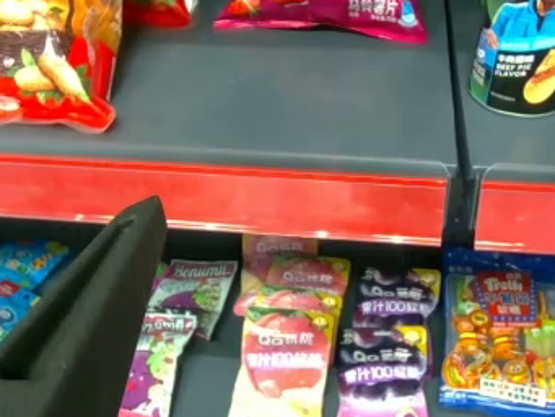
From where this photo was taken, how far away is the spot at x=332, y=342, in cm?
about 67.4 centimeters
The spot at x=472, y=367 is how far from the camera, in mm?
about 618 millimeters
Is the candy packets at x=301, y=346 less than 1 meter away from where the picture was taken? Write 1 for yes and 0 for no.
1
